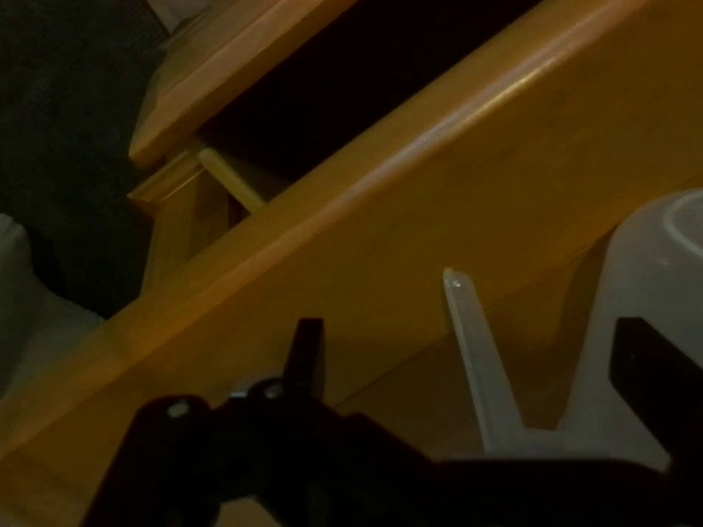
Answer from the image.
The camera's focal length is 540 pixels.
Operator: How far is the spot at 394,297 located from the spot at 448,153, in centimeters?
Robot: Close to 6.4 cm.
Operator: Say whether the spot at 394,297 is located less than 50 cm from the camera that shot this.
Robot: yes
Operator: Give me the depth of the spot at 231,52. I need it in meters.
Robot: Close to 0.275 m.
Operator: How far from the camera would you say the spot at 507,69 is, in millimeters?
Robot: The depth is 181 mm.
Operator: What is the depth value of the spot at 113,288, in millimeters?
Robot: 1121 mm from the camera.
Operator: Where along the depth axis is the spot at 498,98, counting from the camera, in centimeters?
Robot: I'd say 18.1 cm.
